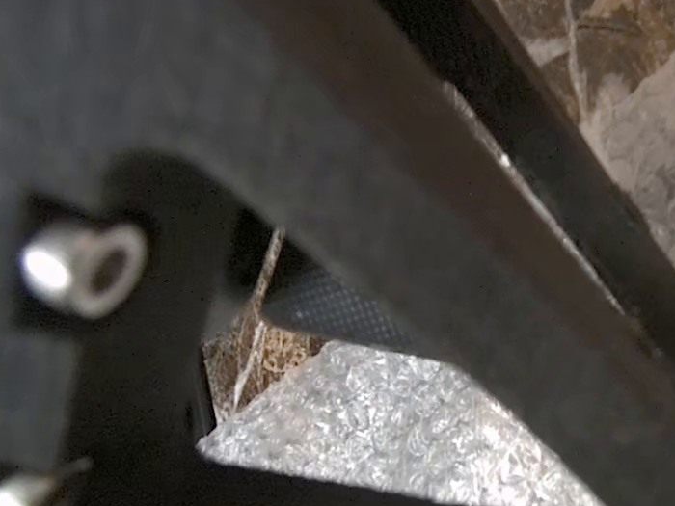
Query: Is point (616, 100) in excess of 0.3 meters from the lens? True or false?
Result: false
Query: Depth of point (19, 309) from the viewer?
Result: 0.051 meters
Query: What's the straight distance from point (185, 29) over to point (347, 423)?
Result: 0.191 meters
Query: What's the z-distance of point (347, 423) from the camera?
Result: 0.220 meters
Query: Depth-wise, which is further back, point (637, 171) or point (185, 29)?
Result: point (637, 171)
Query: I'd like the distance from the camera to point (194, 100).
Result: 0.042 meters
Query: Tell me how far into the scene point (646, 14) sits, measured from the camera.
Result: 0.172 meters
